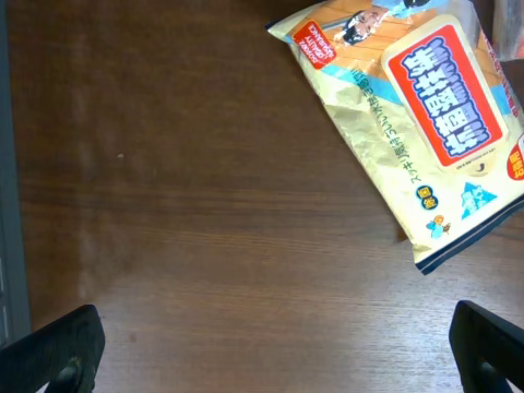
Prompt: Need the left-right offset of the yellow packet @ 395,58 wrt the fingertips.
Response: Right 7.7 centimeters

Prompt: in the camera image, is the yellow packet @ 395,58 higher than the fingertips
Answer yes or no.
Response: Yes

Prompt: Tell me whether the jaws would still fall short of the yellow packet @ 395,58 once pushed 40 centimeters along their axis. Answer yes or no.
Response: No

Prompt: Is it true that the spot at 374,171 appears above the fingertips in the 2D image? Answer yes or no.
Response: Yes

